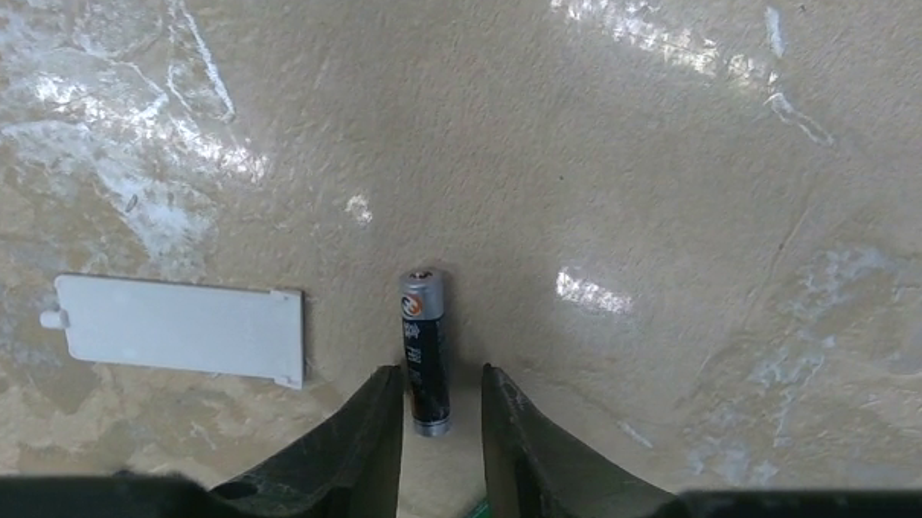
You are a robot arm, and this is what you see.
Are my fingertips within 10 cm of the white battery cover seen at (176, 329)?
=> yes
